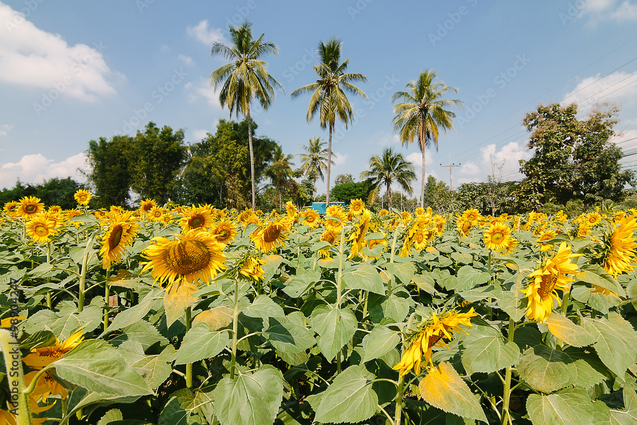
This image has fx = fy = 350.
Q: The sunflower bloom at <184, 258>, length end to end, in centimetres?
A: 21.9
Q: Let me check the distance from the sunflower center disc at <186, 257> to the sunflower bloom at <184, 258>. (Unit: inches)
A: 0.3
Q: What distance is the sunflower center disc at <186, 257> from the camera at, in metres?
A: 0.933
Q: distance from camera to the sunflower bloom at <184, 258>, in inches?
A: 36.7
